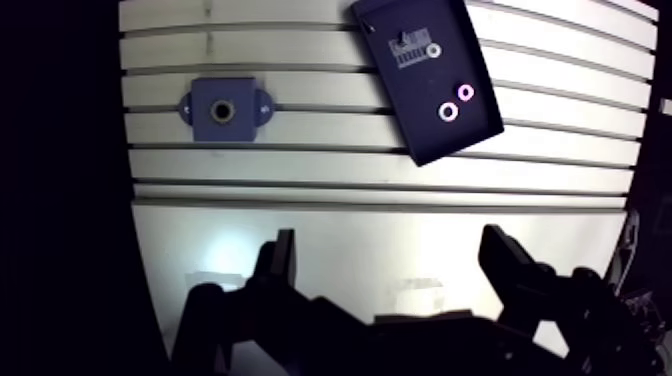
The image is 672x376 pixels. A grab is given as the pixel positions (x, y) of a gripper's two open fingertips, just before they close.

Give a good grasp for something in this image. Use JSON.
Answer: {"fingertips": [[257, 140], [258, 72]]}

